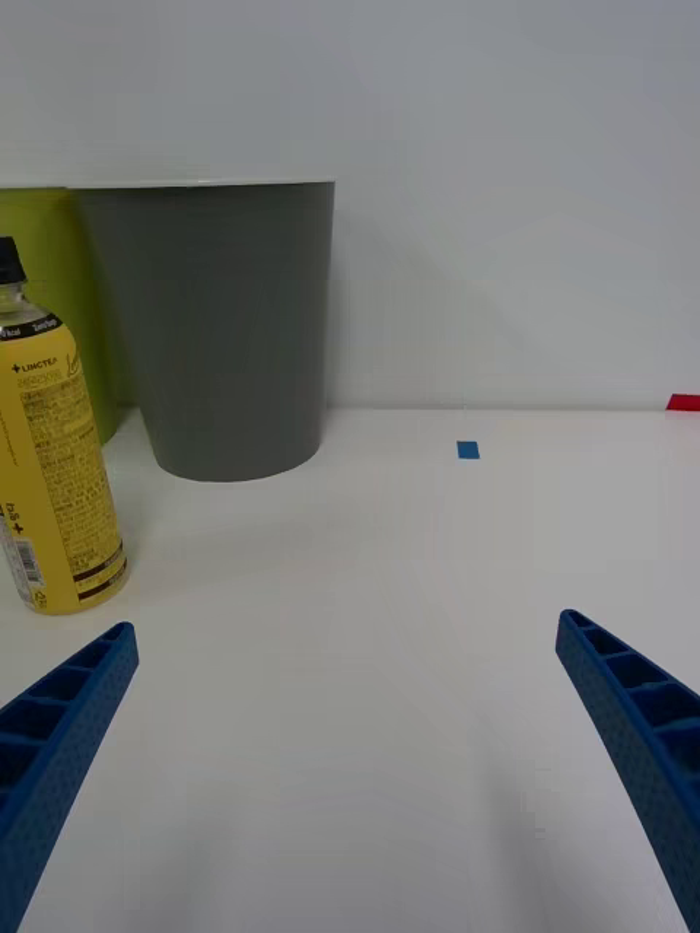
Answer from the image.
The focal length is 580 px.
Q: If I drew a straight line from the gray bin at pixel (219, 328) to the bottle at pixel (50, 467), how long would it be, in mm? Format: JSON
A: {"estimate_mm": 172}
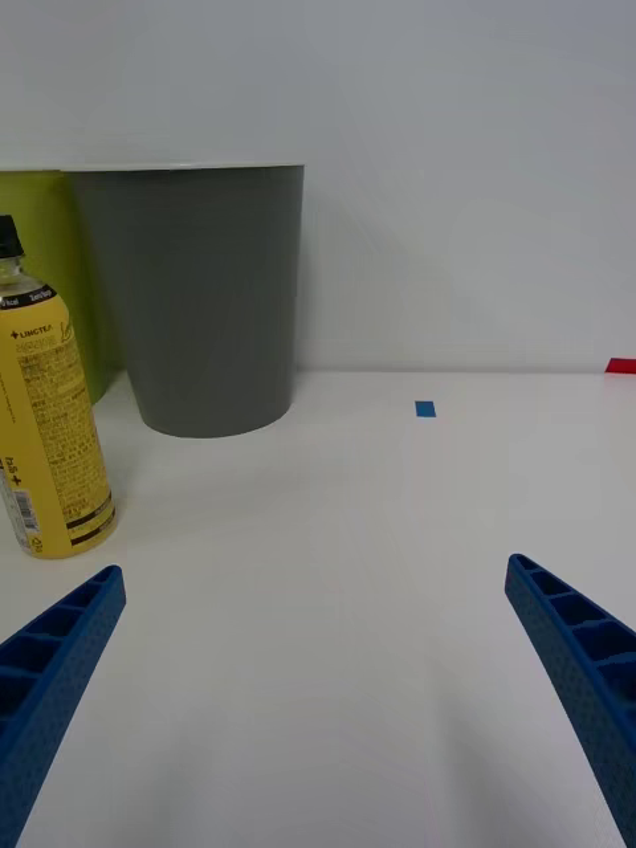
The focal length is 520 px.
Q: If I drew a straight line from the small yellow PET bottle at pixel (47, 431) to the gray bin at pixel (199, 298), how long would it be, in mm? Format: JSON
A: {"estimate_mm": 173}
